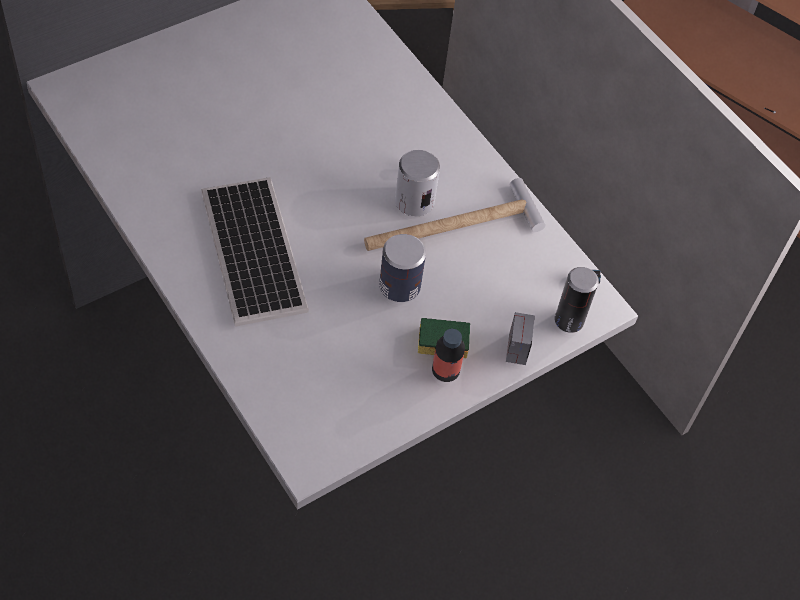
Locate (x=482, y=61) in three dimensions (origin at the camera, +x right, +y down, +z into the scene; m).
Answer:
(0.200, -0.578, 3.123)

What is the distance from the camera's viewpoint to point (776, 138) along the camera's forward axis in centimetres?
361.2

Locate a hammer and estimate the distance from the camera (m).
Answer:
(471, 218), 2.356 m

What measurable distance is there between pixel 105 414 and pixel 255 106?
2.962 ft

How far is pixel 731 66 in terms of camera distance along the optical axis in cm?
331.9

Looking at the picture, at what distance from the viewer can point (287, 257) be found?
2.29 m

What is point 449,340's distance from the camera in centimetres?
210.6

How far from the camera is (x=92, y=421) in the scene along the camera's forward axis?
117.24 inches

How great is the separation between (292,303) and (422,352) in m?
0.24

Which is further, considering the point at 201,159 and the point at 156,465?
the point at 156,465

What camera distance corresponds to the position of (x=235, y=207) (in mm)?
2338

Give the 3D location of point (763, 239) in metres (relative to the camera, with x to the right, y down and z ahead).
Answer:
(0.701, -0.117, 2.485)

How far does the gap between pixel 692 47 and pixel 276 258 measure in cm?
155.9

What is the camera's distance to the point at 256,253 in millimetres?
2285

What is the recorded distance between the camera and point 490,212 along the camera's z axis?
2.37 m

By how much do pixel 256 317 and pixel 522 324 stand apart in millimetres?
455

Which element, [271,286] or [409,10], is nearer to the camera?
[271,286]

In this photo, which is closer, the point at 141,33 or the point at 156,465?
the point at 141,33
